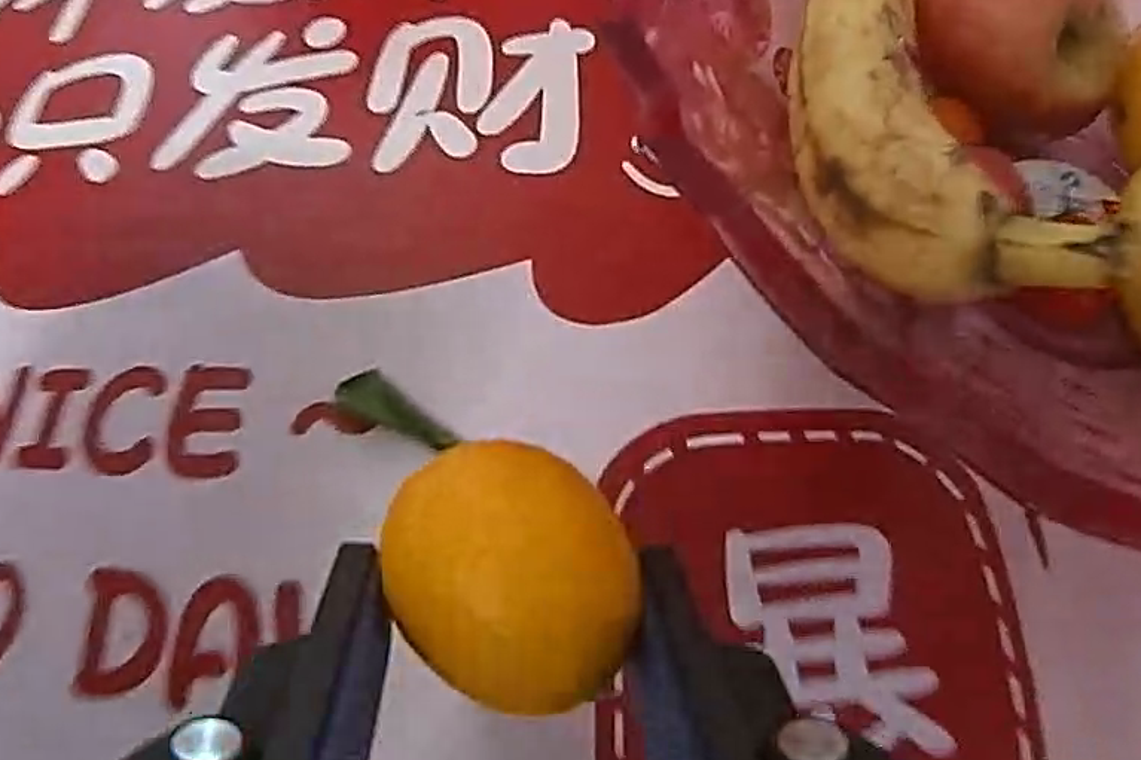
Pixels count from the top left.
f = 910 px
Query: If the picture were rotated 90 degrees to the right, would the banana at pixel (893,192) sit below or above the orange at pixel (513,582)?
1: below
2: above
Result: 1: below
Query: Suppose a calibration error shifted a marker from the banana to the orange at pixel (513,582). In which direction is the shift, left or right?
1: left
2: right
Result: 1: left
Query: Which direction should the banana be pushed, toward the camera or away from the camera, so it ends up the same distance from the lens as the orange at pixel (513,582)?
1: toward the camera
2: away from the camera
Result: 1: toward the camera
